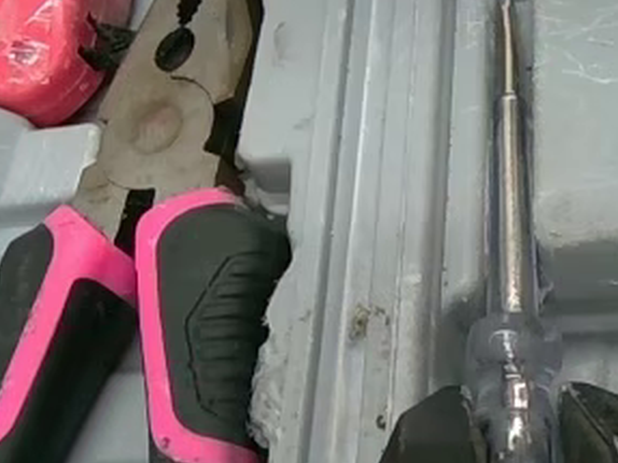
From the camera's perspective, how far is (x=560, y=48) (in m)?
0.125

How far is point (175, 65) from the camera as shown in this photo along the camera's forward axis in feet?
0.501

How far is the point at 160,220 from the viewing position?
0.128 metres

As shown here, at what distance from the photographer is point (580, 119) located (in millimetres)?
118

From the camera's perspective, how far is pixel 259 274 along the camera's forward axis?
0.122 meters

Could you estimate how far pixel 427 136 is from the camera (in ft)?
0.400

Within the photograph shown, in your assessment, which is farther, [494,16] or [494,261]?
[494,16]

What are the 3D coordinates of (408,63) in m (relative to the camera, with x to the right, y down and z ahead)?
(0.015, -0.025, 0.129)

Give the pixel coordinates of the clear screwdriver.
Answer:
[504,175]

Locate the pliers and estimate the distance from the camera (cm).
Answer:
[160,304], 12.1 cm

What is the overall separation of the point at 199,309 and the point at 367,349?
25 mm

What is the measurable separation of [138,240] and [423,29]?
53 millimetres

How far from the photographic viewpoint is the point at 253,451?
11.1 cm

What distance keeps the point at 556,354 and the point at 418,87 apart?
4.6 cm

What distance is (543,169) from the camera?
0.116m

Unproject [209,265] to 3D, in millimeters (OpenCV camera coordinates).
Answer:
(-13, 5, 123)

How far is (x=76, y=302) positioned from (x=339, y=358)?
0.043 meters

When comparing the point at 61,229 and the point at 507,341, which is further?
the point at 61,229

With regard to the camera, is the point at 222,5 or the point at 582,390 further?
the point at 222,5
